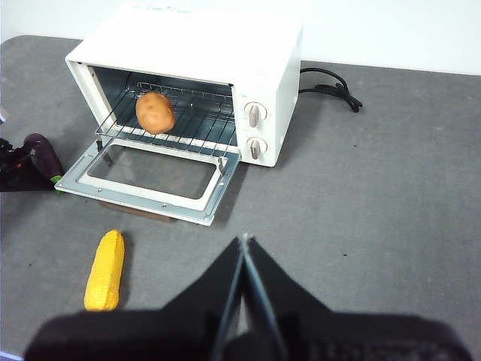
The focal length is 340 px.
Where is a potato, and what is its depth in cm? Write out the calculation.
Pixel: (154, 112)
Opposite edges: (149, 93), (159, 133)
Apparent span = √((159 - 149)² + (133 - 93)²) = 41 px
Actual span ≈ 7.0 cm
Depth = focal length · actual span / apparent span = 340 · 7.0 / 41 = 58.0 cm
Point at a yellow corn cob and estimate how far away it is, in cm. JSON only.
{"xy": [104, 278], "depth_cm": 48.9}
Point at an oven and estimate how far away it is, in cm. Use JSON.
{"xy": [224, 68], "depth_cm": 51.8}
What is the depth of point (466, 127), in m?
0.706
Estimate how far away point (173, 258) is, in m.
0.549
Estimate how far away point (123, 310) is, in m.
0.058
